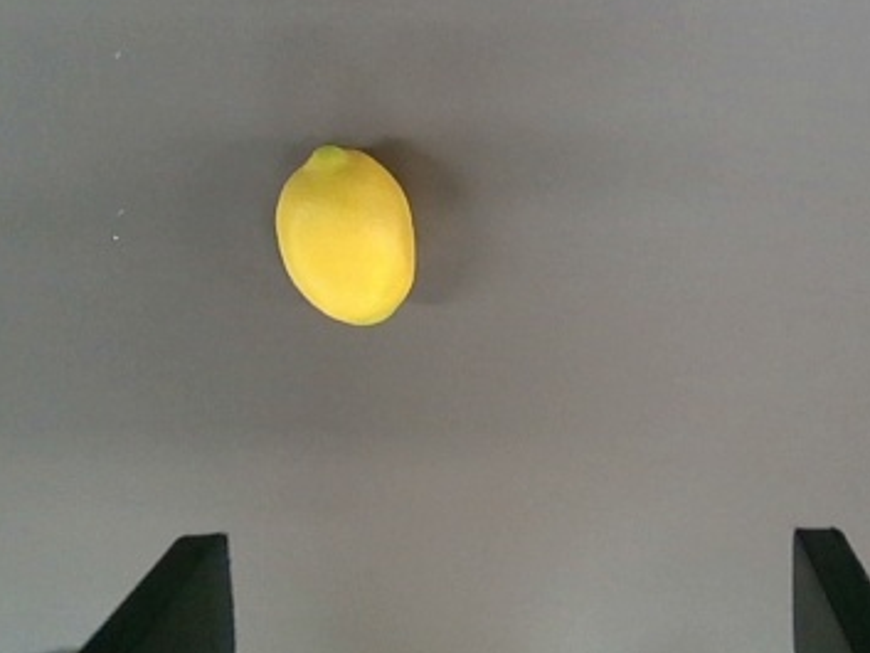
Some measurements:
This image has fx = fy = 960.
Q1. What's the z-distance of the lemon from the camera?
A. 43.7 centimeters
B. 68.6 centimeters
C. 107.7 centimeters
D. 27.9 centimeters
A1. A.

Q2. What's the left-right and up-down distance between where the gripper is pointing and the lemon?
A. 9.4 centimeters to the left / 1.9 centimeters up
B. 9.4 centimeters to the right / 1.9 centimeters up
A2. A.

